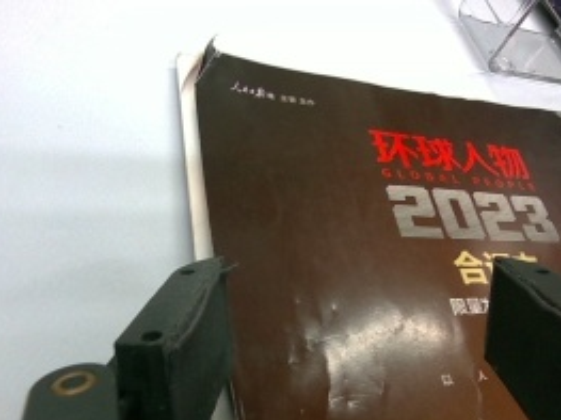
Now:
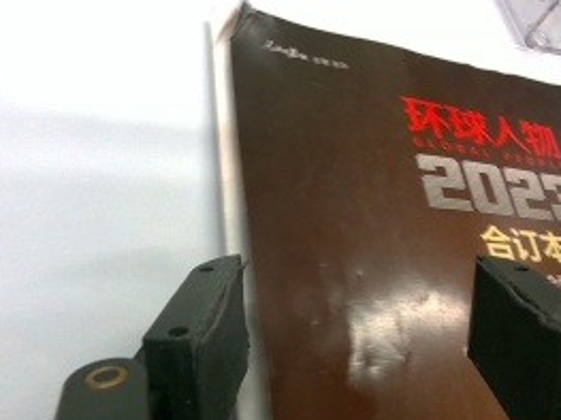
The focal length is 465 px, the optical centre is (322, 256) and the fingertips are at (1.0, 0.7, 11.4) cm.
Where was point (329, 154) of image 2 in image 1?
[299, 190]
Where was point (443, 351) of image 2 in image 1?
[421, 381]
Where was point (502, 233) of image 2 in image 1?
[474, 258]
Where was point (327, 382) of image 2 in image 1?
out of view
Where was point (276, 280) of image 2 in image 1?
[249, 320]
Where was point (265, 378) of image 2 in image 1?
out of view
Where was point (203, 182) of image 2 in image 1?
[170, 219]
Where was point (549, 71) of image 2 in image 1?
[513, 94]
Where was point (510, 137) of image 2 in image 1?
[479, 162]
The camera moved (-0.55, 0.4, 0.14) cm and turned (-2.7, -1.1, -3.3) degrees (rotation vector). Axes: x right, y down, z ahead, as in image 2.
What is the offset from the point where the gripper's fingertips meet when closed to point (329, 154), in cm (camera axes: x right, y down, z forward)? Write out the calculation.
Match in image 1: (299, 190)
Lens distortion: small
Without the rotation = (299, 190) rotated by (2.7, 1.1, 3.3) degrees = (312, 167)
Shift in x = 312 - 329 = -17 px
Pixels from centre = 312 - 322 = -10 px
Depth = (focal length * move right - pixels from centre * move ahead) / shift = (465 * (-0.55) - (-10) * 0.14) / (-17) = (-255.75 - (-1.4)) / (-17) = -254.35 / (-17) = 15.0 cm
Right of the camera = (x - centre x) * depth / focal length = (329 - 322) * 15.0 / 465 = 0.2 cm
Down from the camera = (y - centre y) * depth / focal length = (154 - 256) * 15.0 / 465 = -3.3 cm
Offset = (right, down, depth) - fingertips = (0.2, -3.3, 15.0) - (1.0, 0.7, 11.4) = (-0.8, -4.0, 3.6) cm
Between the fingers? no
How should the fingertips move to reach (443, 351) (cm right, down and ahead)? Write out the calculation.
Match in image 1: (421, 381)
Lens distortion: small
Without the rotation = (421, 381) rotated by (2.7, 1.1, 3.3) degrees = (422, 364)
Shift in x = 422 - 443 = -21 px
Pixels from centre = 422 - 322 = 100 px
Depth = (focal length * move right - pixels from centre * move ahead) / shift = (465 * (-0.55) - 100 * 0.14) / (-21) = (-255.75 - 14) / (-21) = -269.75 / (-21) = 12.8 cm
Right of the camera = (x - centre x) * depth / focal length = (443 - 322) * 12.8 / 465 = 3.3 cm
Down from the camera = (y - centre y) * depth / focal length = (351 - 256) * 12.8 / 465 = 2.6 cm
Offset = (right, down, depth) - fingertips = (3.3, 2.6, 12.8) - (1.0, 0.7, 11.4) = (2.3, 1.9, 1.4) cm
Between the fingers? no
